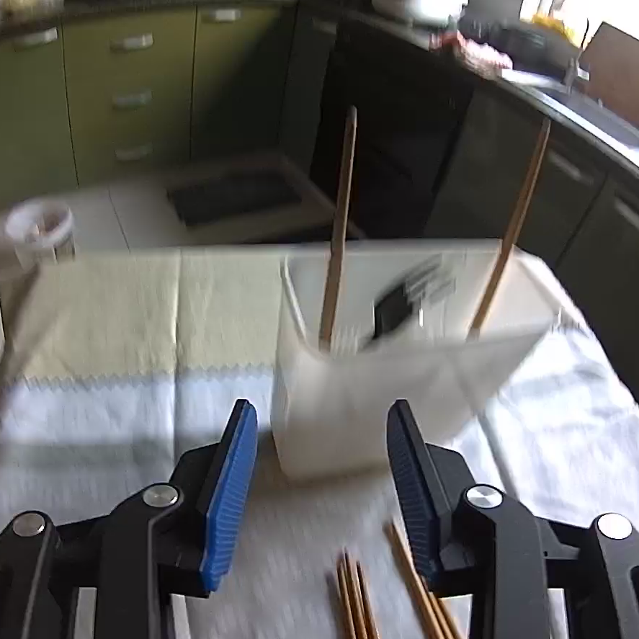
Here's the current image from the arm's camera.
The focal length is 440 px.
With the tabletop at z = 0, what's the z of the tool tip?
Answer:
around 17.8 cm
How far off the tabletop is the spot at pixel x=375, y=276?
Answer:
around 14.2 cm
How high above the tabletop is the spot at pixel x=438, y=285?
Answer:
around 14.4 cm
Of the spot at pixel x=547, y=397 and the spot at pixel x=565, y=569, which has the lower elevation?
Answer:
the spot at pixel x=547, y=397
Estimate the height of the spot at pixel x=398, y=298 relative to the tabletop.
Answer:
around 13.1 cm
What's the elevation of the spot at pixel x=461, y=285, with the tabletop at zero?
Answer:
around 13.8 cm
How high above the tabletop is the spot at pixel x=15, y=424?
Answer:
around 0.0 cm
